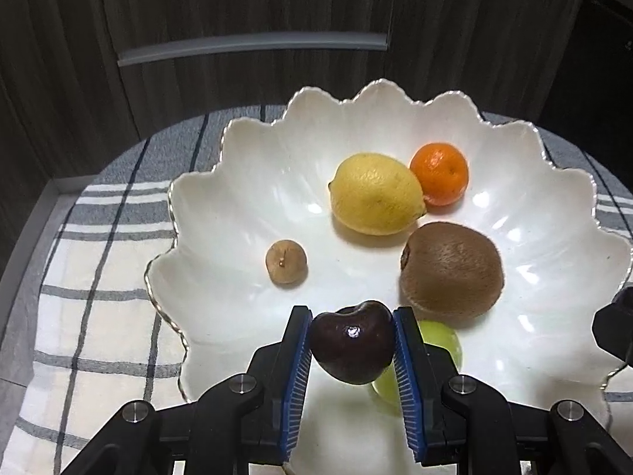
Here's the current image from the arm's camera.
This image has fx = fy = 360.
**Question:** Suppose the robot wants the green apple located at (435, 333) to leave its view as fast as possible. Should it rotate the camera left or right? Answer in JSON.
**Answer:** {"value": "left"}

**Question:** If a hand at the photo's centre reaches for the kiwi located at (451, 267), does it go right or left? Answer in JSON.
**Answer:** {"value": "right"}

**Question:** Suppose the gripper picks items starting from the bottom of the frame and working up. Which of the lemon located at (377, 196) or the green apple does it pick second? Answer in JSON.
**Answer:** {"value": "the lemon"}

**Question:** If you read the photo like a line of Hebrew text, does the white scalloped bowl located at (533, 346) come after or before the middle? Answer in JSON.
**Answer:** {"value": "before"}

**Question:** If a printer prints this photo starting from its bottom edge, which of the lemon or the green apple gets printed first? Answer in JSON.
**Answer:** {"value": "the green apple"}

